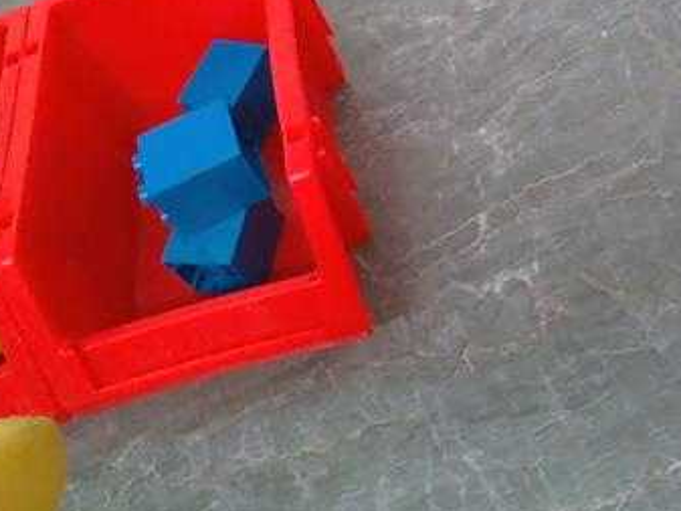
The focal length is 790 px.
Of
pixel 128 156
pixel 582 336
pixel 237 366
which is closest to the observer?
pixel 582 336

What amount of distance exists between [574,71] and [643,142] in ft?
0.165

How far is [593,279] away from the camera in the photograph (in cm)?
29.9

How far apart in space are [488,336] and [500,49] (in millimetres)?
144

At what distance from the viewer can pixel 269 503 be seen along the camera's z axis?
0.310m

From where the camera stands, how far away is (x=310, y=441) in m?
0.314

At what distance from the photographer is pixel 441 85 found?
1.206 ft

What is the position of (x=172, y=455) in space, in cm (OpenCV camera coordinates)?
(-6.4, 7.7, 33.4)

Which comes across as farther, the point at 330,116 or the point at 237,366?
the point at 330,116

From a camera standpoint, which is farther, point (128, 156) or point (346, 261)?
point (128, 156)

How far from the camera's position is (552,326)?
29.8 centimetres

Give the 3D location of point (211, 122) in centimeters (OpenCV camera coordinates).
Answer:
(-4.9, -5.2, 31.5)

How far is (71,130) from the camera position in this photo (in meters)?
0.355

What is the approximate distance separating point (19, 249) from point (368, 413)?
0.139 meters

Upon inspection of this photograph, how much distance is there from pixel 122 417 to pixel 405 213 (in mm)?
143

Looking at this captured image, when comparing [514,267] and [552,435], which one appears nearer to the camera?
[552,435]

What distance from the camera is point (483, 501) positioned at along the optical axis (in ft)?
0.920

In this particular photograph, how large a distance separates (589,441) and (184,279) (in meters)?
0.172

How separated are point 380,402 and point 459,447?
36 mm

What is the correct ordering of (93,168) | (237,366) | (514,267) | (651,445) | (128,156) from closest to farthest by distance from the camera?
(651,445) < (514,267) < (237,366) < (93,168) < (128,156)

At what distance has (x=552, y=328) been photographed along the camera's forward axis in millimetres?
297

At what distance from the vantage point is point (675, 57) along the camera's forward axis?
328 millimetres

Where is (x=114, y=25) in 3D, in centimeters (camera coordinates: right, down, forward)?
(-10.3, -10.6, 37.2)
